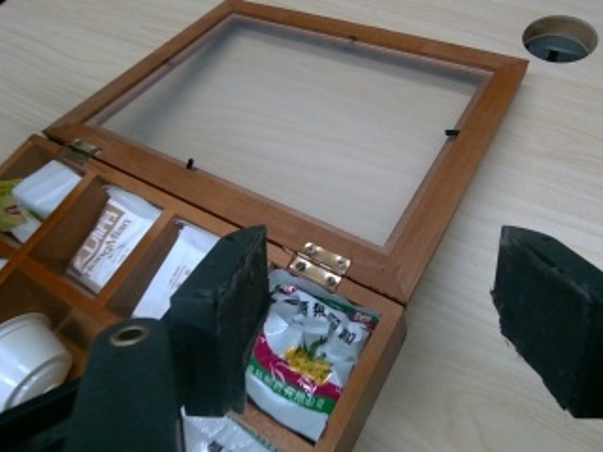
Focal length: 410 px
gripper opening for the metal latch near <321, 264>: 1.5 cm
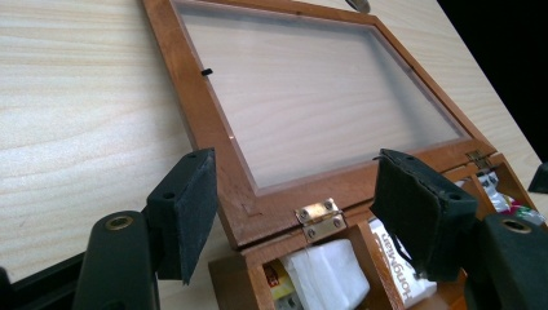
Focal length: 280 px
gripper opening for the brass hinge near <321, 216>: 1.5 cm
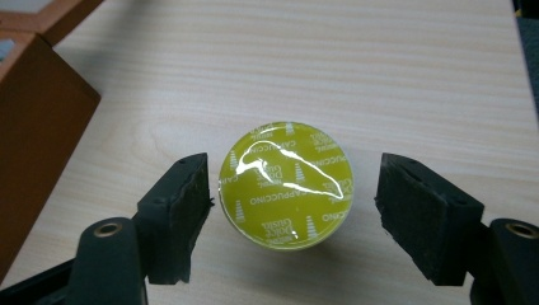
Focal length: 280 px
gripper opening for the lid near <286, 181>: 4.5 cm
